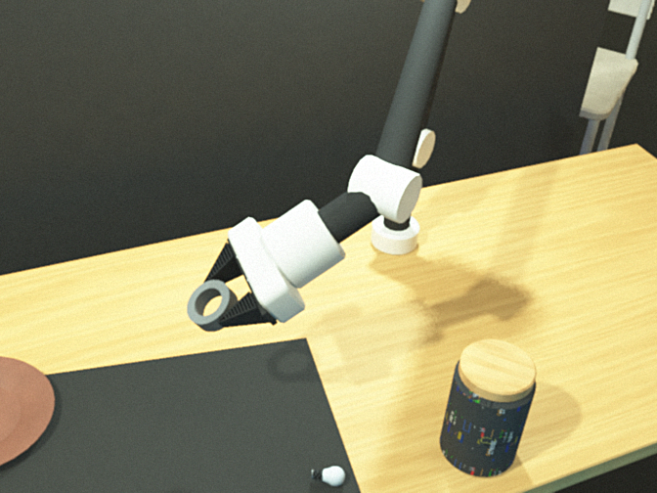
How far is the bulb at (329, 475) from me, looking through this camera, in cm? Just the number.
92.6
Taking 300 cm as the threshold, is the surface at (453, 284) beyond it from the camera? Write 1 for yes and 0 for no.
0
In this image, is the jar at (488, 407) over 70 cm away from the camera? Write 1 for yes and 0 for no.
1
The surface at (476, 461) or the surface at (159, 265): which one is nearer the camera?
surface at (476, 461)
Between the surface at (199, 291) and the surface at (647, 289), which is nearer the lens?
surface at (199, 291)
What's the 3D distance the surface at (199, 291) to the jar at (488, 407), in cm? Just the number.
31.9
